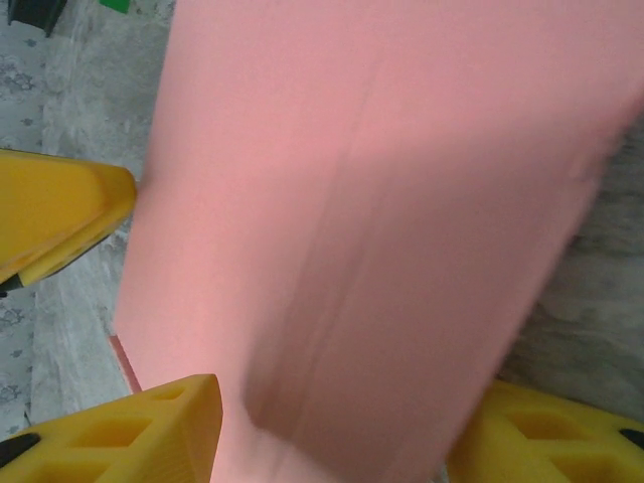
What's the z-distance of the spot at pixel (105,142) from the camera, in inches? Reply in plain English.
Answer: The spot at pixel (105,142) is at a depth of 13.0 inches.
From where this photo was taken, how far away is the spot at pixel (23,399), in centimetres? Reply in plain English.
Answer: Along the camera's viewing axis, the spot at pixel (23,399) is 58.0 centimetres out.
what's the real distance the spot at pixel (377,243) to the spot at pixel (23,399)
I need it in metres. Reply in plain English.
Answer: The estimated distance from the spot at pixel (23,399) to the spot at pixel (377,243) is 0.715 metres.
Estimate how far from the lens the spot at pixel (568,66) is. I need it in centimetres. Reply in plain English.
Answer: Measured from the camera, the spot at pixel (568,66) is 6.1 centimetres away.
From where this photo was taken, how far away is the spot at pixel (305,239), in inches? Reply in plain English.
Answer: The spot at pixel (305,239) has a depth from the camera of 3.8 inches.
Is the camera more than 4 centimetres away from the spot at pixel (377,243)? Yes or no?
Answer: Yes
